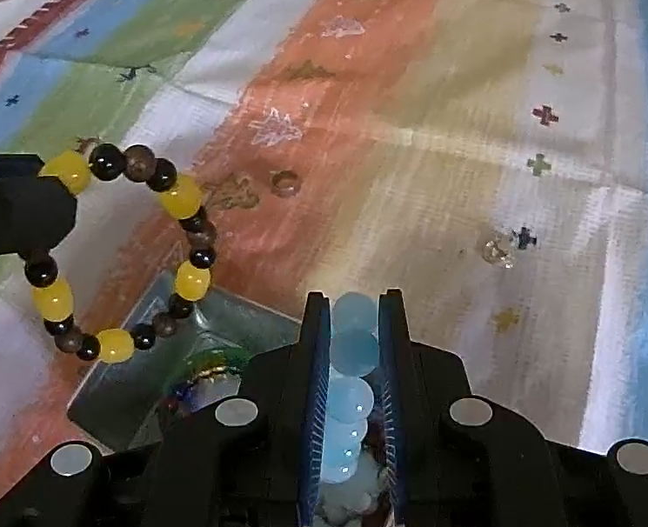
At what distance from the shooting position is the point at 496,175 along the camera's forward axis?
336mm

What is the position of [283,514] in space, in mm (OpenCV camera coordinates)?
(-6, 37, 72)

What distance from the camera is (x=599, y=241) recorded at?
299 millimetres

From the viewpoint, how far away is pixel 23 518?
59 mm

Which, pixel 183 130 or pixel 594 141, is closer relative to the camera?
pixel 594 141

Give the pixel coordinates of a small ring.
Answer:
(286, 183)

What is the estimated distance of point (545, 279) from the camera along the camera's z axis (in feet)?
0.96

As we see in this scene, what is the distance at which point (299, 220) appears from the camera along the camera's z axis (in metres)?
0.34

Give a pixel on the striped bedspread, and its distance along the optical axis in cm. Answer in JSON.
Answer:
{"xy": [625, 137], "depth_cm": 34.1}

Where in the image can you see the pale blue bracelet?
[351,381]

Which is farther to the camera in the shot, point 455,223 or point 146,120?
point 146,120

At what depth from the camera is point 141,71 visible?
1.388 feet

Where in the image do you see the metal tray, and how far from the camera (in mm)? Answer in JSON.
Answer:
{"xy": [121, 381], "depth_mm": 237}

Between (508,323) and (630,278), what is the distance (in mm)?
83

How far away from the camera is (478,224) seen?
0.32 meters

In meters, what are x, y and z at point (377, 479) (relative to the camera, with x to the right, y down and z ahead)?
(0.023, 0.104, 0.240)

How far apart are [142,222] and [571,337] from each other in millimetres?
271

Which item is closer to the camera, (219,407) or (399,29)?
(219,407)

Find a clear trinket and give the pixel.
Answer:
(497, 250)

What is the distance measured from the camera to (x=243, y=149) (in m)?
0.37

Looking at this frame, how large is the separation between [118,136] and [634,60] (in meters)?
0.44
